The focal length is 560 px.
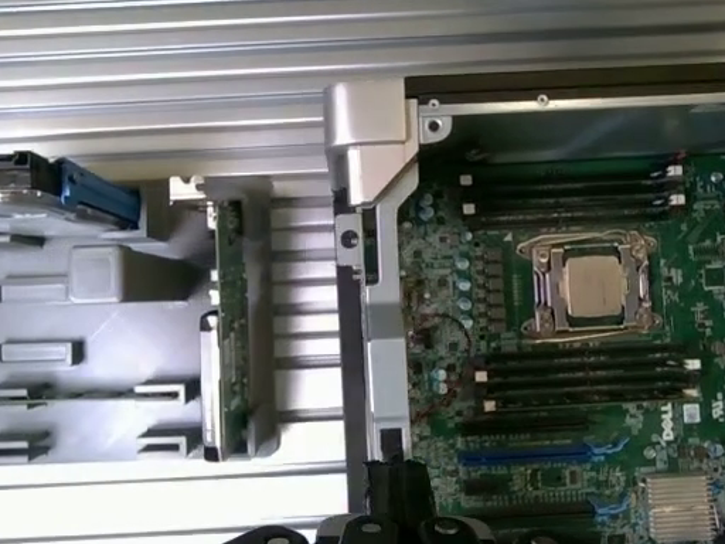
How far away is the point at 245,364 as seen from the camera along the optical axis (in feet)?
1.26

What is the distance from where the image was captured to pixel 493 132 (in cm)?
29.9

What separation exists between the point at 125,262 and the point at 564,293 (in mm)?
289

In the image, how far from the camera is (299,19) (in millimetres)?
429

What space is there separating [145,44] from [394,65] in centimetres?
19.4

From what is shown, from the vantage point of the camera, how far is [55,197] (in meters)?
0.28

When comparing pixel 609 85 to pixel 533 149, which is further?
pixel 533 149

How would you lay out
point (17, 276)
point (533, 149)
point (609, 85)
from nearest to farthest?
point (609, 85) < point (533, 149) < point (17, 276)

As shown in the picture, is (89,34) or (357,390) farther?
(89,34)

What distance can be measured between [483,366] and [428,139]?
188mm

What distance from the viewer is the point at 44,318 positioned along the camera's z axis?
1.330 ft

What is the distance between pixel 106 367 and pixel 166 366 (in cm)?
4.4

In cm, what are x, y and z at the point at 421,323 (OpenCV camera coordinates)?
(4.2, 3.7, 39.9)

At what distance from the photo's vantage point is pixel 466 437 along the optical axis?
0.40 m

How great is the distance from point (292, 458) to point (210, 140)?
0.25 metres

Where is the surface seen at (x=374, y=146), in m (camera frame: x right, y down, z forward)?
(0.005, -0.057, 0.254)

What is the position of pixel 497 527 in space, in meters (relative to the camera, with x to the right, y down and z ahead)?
(0.096, 0.181, 0.395)

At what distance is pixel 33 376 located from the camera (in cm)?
40.3

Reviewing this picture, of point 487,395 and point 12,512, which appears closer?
point 487,395

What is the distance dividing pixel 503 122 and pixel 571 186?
0.15m

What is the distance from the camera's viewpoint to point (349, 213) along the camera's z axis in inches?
10.55

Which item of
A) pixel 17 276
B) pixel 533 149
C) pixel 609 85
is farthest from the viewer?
pixel 17 276

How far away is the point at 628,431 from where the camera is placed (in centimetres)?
39.9
